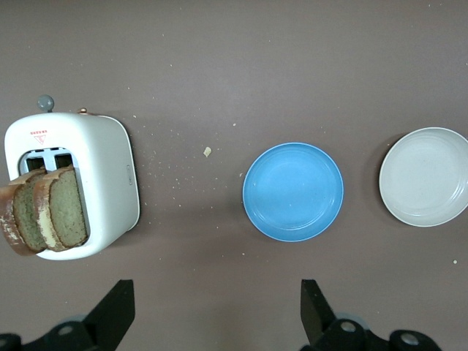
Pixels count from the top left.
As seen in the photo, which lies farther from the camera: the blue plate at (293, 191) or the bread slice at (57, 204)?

the blue plate

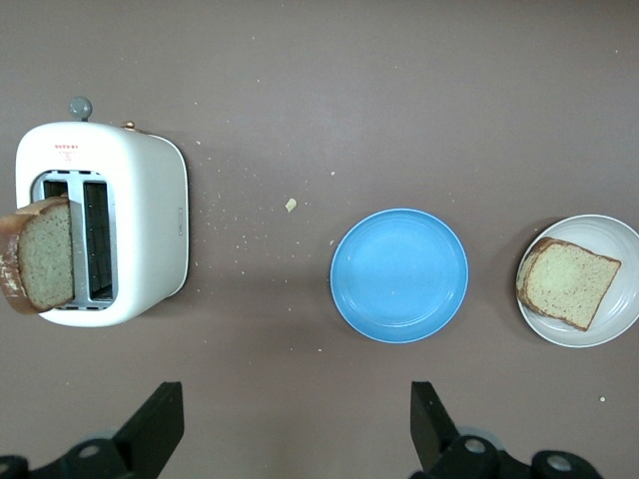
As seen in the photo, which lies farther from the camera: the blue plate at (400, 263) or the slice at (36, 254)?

the blue plate

